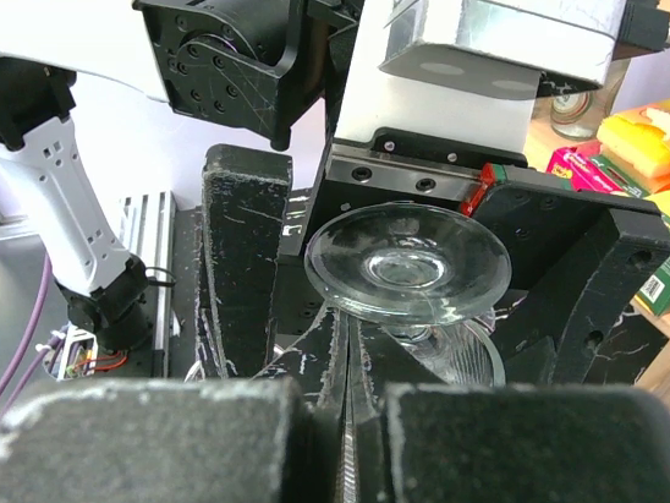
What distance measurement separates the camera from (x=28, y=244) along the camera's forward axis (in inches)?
31.28

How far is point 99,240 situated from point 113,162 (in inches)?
14.50

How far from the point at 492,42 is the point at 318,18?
0.407 ft

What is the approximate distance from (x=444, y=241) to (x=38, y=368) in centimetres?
65.1

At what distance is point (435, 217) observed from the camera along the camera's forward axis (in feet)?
0.460

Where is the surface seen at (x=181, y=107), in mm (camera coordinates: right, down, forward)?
(-78, -73, 244)

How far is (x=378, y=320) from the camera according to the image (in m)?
0.121

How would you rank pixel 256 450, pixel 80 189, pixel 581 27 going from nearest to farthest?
pixel 256 450, pixel 581 27, pixel 80 189

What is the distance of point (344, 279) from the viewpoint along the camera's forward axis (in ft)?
0.425

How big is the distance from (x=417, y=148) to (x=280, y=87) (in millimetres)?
91

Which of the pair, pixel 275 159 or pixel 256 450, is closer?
pixel 256 450

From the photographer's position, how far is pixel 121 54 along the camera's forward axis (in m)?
0.245

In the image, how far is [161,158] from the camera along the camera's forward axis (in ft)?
2.687

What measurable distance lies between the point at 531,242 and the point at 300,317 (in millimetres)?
87

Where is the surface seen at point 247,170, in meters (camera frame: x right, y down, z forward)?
(-0.021, -0.019, 0.114)

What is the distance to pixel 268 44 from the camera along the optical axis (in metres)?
0.211

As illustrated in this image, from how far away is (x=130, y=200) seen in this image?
0.855 meters

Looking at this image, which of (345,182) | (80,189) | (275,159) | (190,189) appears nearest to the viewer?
(275,159)

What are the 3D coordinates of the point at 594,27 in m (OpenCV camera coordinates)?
(0.050, -0.043, 0.088)

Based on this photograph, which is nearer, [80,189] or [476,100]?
[476,100]

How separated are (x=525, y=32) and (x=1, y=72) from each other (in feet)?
1.232

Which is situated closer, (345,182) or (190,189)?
(345,182)

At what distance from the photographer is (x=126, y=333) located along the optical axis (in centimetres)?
60.6
